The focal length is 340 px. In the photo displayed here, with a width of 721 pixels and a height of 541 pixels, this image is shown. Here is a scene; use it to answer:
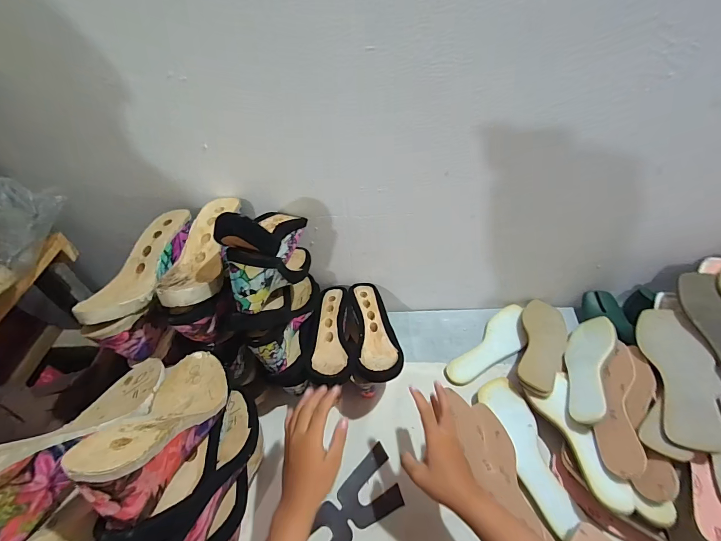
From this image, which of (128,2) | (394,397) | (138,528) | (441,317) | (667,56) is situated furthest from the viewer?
(441,317)

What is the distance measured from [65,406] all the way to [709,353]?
3.450 ft

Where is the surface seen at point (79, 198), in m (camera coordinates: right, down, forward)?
(-0.475, -0.121, 0.580)

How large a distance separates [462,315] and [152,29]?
756 millimetres

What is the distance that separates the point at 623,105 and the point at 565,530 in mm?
592

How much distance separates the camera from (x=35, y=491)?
30.2 centimetres

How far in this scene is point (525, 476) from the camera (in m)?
0.527

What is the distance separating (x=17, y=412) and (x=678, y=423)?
3.360 ft

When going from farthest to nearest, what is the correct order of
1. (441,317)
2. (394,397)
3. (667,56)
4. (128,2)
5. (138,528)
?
(441,317) → (394,397) → (128,2) → (667,56) → (138,528)

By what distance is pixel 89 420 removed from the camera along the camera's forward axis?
1.325 feet

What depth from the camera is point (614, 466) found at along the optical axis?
475 mm

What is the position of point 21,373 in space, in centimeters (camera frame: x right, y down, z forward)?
(-68.4, 20.8, 69.2)

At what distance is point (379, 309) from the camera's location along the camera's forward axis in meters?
0.688

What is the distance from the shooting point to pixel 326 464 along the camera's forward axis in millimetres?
421

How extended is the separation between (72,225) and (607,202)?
3.007ft

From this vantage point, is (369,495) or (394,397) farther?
(394,397)

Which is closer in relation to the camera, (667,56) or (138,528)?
(138,528)

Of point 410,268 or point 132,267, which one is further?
point 410,268

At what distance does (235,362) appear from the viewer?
0.544 meters

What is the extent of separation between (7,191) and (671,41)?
85.8 cm

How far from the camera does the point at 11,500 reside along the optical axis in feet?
0.924

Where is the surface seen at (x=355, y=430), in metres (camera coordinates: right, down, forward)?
(-0.009, 0.288, 0.618)

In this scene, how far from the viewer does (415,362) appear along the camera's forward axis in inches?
27.18
